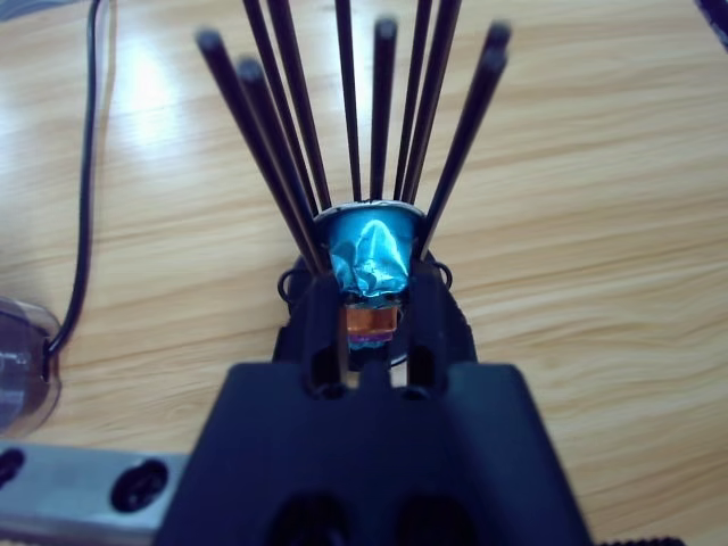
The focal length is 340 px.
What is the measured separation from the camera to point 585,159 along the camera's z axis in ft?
0.896

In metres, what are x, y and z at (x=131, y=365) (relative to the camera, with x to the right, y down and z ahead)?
(-0.166, 0.053, 0.231)

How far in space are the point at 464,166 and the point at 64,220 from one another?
31.7cm

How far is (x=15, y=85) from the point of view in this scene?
0.963 feet

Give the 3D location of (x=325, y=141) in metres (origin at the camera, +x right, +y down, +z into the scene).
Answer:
(-0.039, -0.121, 0.277)

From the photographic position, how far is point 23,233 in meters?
0.255

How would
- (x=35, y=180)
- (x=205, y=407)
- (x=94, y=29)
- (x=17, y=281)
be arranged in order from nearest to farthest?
1. (x=205, y=407)
2. (x=17, y=281)
3. (x=35, y=180)
4. (x=94, y=29)

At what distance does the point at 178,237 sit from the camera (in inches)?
10.06

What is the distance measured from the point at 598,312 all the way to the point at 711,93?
249 mm

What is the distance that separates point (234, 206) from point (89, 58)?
209mm

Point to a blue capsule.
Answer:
[366, 256]

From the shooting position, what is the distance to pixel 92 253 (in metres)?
0.252

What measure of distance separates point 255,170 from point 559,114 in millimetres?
257

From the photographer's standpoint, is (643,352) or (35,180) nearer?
(643,352)

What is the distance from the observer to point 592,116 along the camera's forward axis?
284 mm

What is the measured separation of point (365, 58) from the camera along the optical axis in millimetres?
298

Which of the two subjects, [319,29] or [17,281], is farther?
[319,29]

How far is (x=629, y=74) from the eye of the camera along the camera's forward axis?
0.296 meters
